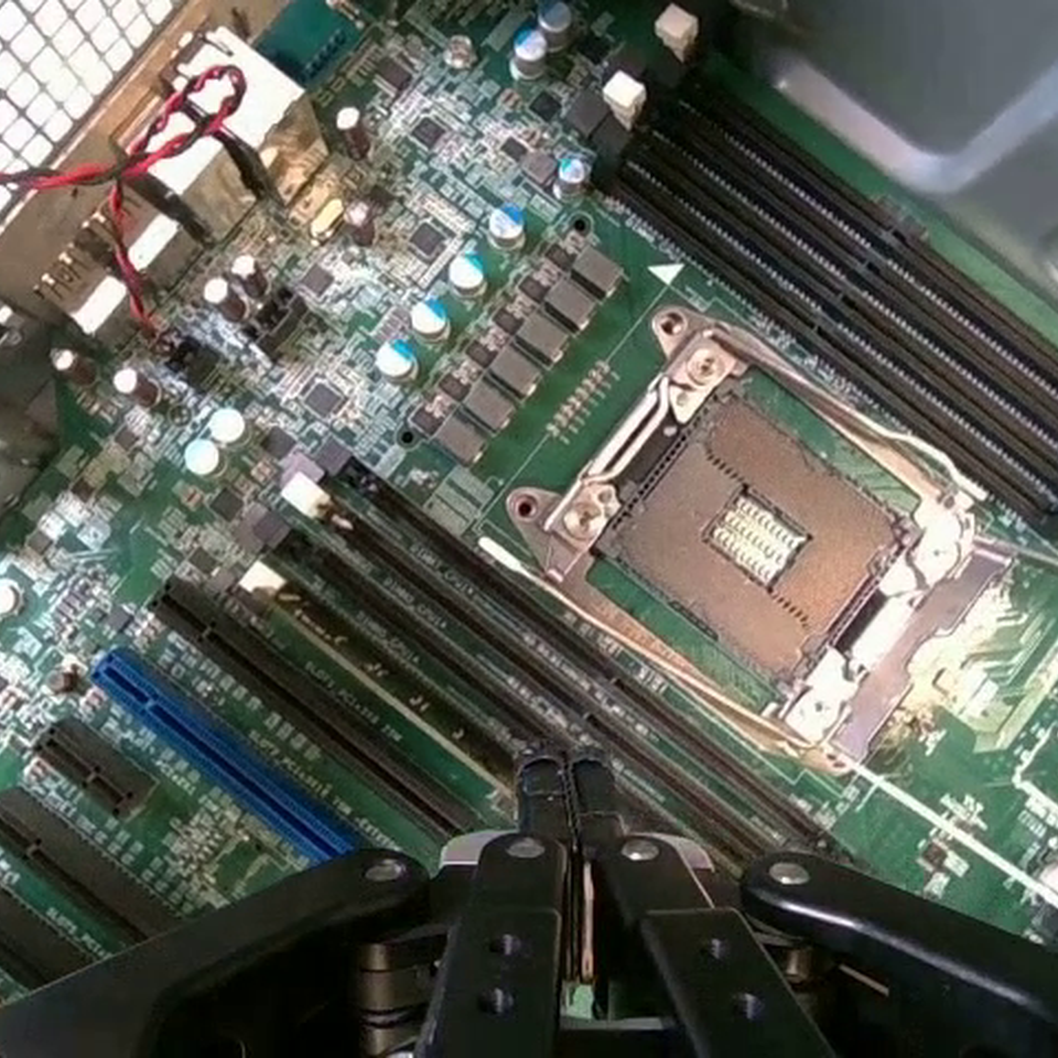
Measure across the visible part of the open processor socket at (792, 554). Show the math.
Real size ≈ 8.4 cm
Opposite edges: (622, 424), (916, 649)
Apparent size = √((916 - 622)² + (649 - 424)²) = 370 px
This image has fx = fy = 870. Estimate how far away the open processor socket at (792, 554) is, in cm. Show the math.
Distance = focal length × real size / apparent size = 870 × 8.4 / 370 = 19.8 cm
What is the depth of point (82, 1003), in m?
0.076
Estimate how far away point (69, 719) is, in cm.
19.8
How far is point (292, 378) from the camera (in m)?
0.207
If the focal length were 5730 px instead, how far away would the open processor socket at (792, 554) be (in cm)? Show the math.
Distance = focal length × real size / apparent size = 5730 × 8.4 / 370 = 130.1 cm
